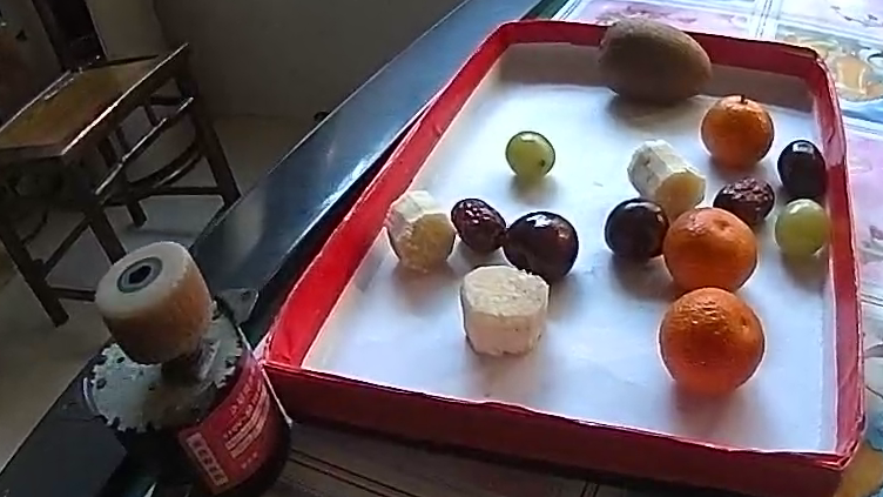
Depth-wise, of the mandarin @ (x=709, y=330) and the green grape @ (x=801, y=229), the nearer is the mandarin.
For the mandarin @ (x=709, y=330), the width is 3.5cm.
The distance from the camera to the red-rimmed tray @ (x=364, y=346) comes out to 27.9cm.
